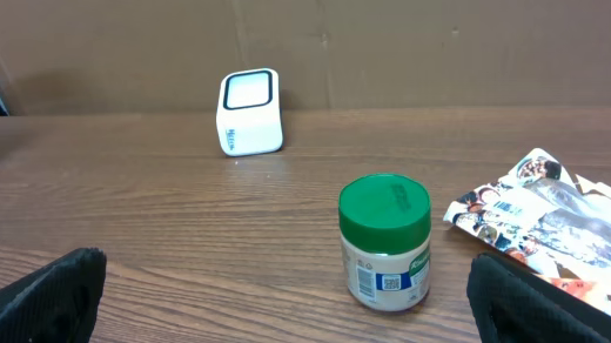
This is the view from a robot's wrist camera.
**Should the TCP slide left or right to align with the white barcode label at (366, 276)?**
The white barcode label at (366, 276)? right.

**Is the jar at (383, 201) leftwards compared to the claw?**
No.

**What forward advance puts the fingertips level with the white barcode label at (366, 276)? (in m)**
0.133 m along the approach axis.

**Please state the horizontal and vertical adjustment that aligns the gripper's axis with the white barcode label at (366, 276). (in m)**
It's 0.055 m right and 0.137 m down.

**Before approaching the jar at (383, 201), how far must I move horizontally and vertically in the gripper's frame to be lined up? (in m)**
The gripper should go 0.068 m right and 0.089 m down.

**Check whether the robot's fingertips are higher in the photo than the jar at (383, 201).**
No.

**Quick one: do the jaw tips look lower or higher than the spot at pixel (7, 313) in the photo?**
The jaw tips are higher in the photo.

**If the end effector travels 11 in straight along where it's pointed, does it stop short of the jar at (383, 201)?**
No.

